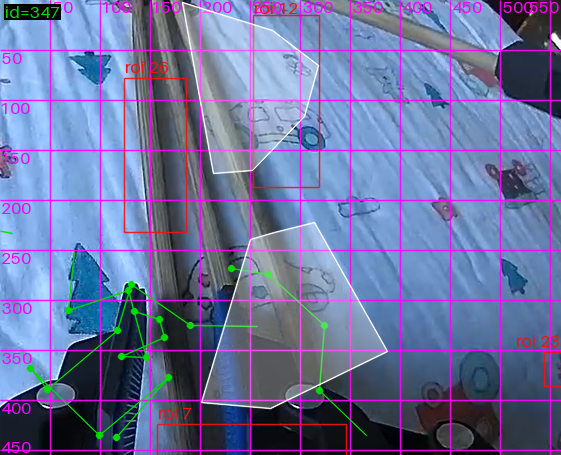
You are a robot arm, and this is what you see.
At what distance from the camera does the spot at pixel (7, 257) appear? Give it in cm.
about 12.5 cm
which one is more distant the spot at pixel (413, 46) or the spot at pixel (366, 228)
the spot at pixel (413, 46)
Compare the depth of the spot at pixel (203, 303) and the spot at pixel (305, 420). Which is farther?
the spot at pixel (203, 303)
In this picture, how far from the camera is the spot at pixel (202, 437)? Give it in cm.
about 12.2 cm
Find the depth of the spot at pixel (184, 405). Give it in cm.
about 12.3 cm
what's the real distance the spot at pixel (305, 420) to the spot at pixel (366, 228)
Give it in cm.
about 11.8 cm
